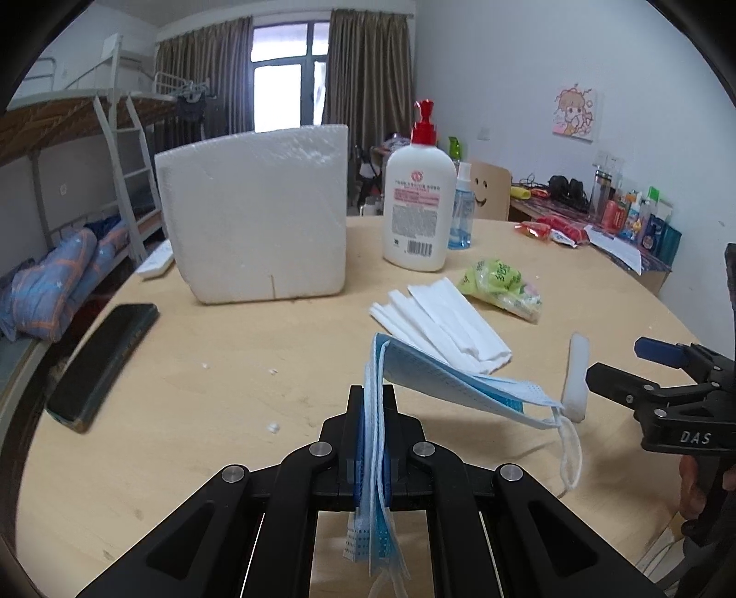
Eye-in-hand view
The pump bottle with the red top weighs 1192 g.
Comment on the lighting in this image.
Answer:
Indoor light with a bright, overexposed window
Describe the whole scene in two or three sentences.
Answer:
A black gripper holds a blue face mask over a light wooden table with a white foam block, a pump bottle, folded tissues, a crumpled green packet and a dark phone-like object on it. A second black gripper, held by a hand, reaches in from the right. Behind the table are a bunk bed with a ladder, a curtained window and a cluttered desk against a pale wall.
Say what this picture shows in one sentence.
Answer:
A gripper holds a blue disposable mask above a wooden table scattered with household items in a dorm-like room.
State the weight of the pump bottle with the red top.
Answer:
The pump bottle with the red top weighs 1192 g.
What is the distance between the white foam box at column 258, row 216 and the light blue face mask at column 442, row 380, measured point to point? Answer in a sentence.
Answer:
The white foam box at column 258, row 216 and the light blue face mask at column 442, row 380 sit about 7.9 inches from each other.
